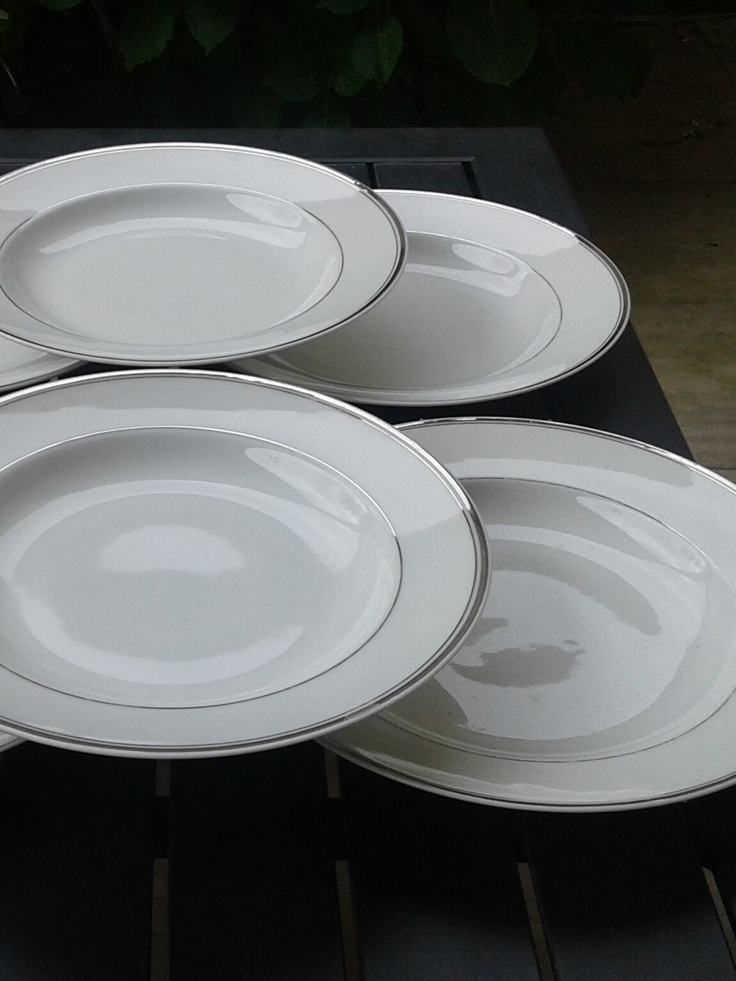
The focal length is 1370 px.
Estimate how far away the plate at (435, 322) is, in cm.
75.5
